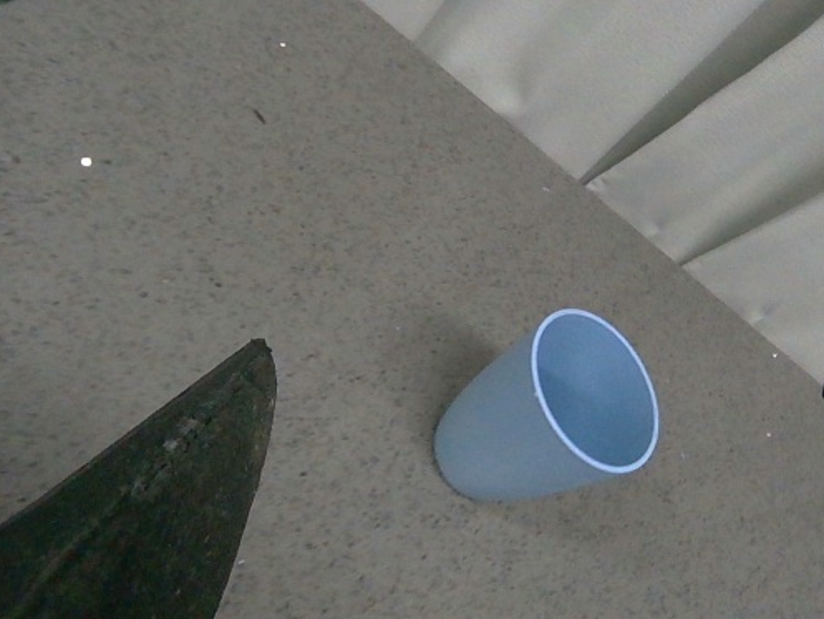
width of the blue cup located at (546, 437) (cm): 7.1
